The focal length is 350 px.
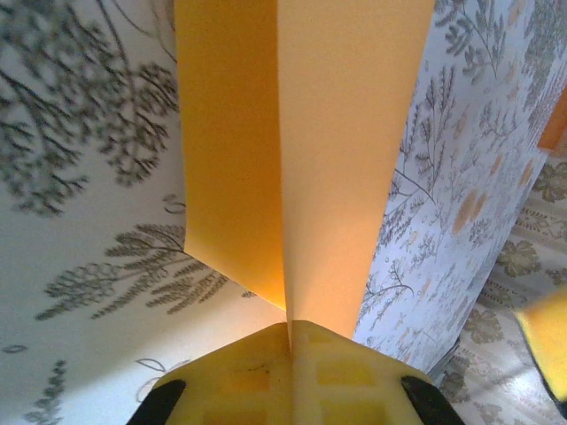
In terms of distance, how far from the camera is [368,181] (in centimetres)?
12.7

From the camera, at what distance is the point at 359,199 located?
12.6cm

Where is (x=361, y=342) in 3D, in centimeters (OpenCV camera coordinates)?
(4.6, 8.0, 21.3)

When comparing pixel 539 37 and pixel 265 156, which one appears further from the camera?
pixel 539 37

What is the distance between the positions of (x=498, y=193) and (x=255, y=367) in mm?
355

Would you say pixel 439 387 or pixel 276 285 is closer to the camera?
pixel 276 285

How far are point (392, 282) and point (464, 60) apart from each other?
0.411 ft

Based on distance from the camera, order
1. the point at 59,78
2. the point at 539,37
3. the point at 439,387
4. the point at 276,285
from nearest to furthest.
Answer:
1. the point at 59,78
2. the point at 276,285
3. the point at 539,37
4. the point at 439,387

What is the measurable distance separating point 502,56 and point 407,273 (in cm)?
13.9

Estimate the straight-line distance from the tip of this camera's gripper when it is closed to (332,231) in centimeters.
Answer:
3.8

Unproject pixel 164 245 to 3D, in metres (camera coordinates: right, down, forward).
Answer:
(-0.028, 0.007, 0.079)

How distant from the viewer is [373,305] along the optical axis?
202mm

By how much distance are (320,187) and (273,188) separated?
22 mm

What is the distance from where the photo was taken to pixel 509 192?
396 millimetres

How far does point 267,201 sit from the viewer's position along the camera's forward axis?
82 millimetres

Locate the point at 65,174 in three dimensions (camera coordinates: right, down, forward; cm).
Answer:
(-3.8, -0.7, 5.8)

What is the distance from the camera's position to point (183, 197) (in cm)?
7.7

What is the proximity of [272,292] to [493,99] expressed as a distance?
0.20 metres

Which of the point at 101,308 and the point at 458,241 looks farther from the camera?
the point at 458,241

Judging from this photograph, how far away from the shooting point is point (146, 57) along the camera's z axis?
0.06m

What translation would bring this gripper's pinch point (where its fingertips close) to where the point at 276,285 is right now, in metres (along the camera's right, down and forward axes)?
(-0.004, -0.014, 0.001)

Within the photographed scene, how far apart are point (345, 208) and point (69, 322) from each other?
8.5 centimetres

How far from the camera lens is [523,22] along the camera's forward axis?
0.644 ft

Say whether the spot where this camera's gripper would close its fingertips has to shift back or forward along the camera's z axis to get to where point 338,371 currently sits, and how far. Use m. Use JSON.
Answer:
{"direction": "back", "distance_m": 0.022}

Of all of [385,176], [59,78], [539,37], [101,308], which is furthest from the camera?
[539,37]

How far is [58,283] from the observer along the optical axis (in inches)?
2.55

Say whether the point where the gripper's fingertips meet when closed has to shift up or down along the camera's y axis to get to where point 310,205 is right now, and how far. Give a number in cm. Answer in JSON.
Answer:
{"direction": "up", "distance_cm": 3.6}
